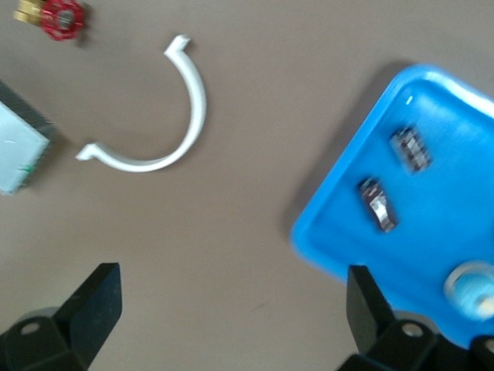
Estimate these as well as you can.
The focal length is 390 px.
**Which way should the camera pan to push the red valve at x=61, y=12 further from the centre of the view, right or left?**
Right.

**Someone directly behind the camera, looking where it looks, wants to face the red valve at x=61, y=12. Should they turn left or right?**
Left.

